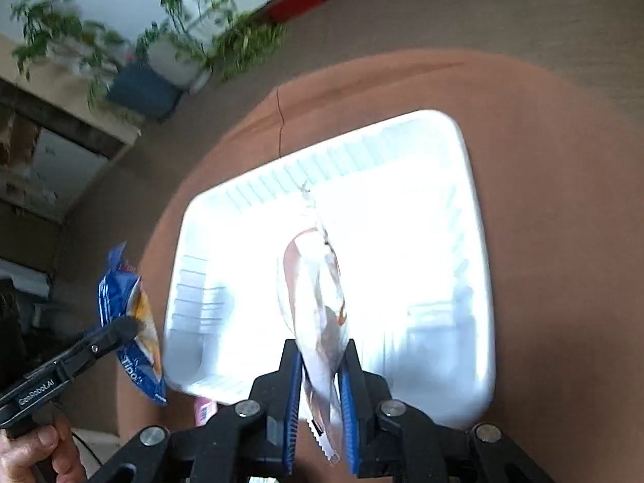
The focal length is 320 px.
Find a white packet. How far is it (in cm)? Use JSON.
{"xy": [312, 301], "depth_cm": 10.1}
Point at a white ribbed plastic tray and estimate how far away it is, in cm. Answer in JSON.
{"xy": [392, 187], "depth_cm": 23.9}
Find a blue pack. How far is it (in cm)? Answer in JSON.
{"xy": [121, 296], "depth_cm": 24.3}
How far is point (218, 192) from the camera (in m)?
0.319
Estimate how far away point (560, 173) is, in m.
0.170
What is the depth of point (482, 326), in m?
0.153
